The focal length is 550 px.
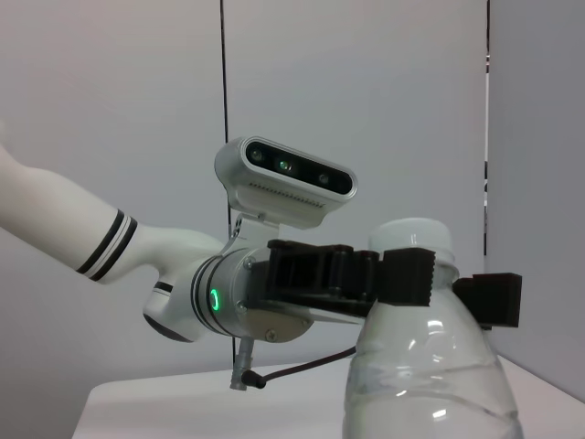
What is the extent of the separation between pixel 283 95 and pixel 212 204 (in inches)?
7.34

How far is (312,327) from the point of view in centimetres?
84.1

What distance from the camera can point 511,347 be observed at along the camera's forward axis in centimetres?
81.1

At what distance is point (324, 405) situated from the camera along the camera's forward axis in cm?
68.2

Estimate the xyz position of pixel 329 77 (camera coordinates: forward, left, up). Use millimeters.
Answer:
(805, -45, 209)

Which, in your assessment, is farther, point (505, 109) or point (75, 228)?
point (505, 109)

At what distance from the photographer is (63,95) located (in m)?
0.735

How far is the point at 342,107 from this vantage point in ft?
2.665

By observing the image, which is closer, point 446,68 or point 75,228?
point 75,228

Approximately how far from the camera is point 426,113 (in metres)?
0.837

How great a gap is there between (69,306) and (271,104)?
395mm

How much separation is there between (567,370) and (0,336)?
732 millimetres

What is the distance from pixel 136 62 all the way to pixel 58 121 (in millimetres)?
128

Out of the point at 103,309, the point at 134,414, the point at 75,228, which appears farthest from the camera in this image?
the point at 103,309

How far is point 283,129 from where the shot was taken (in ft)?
2.618

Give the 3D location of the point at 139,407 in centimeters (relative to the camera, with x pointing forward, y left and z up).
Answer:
(68.7, 19.6, -23.0)

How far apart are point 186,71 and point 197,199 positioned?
0.579ft

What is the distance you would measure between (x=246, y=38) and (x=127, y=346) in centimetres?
46.2

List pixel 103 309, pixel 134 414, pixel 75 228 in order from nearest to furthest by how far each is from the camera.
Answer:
pixel 75 228 → pixel 134 414 → pixel 103 309

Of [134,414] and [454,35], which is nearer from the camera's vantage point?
[134,414]

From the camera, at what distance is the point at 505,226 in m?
0.812

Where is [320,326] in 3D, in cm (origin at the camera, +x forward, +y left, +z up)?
(84.1, -3.3, -16.1)

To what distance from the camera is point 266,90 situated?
0.789 metres
